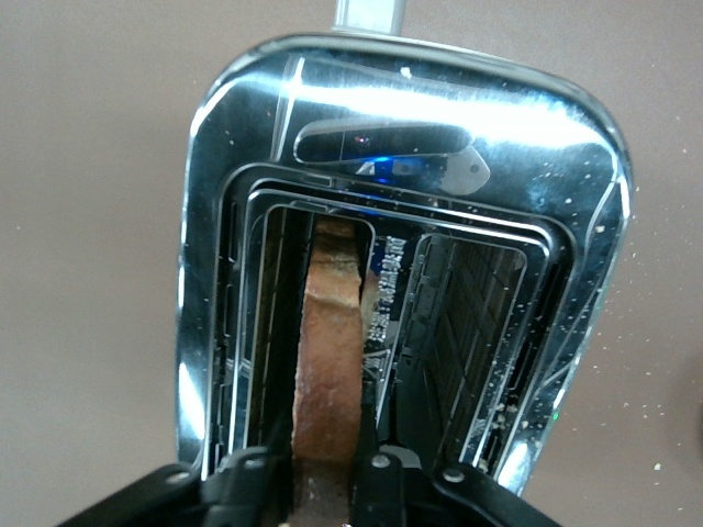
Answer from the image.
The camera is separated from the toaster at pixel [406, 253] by 142 millimetres.
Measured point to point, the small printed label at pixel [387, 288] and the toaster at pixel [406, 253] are 14 millimetres apart.
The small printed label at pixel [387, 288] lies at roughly 146 millimetres from the camera.
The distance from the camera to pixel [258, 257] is 147 millimetres.
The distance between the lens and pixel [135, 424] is 417 millimetres.
